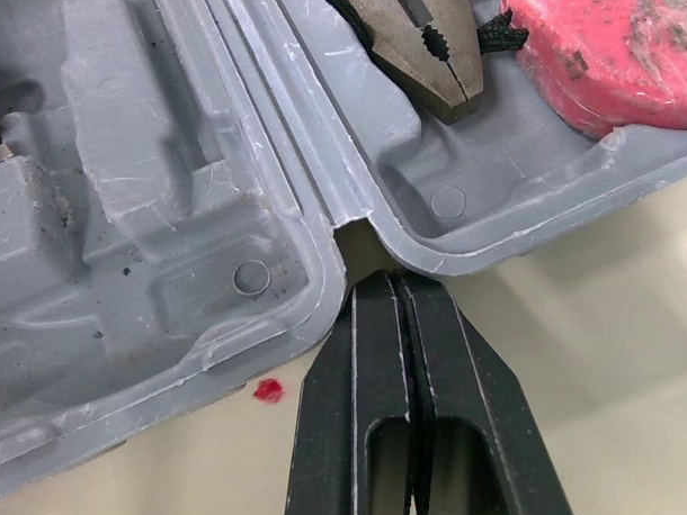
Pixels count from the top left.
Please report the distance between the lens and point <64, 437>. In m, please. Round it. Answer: approx. 0.07 m
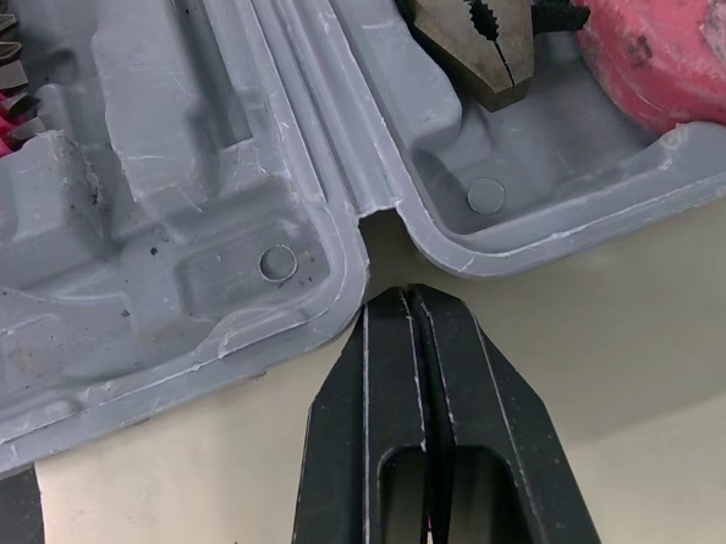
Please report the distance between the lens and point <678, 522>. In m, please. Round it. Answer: approx. 0.09 m
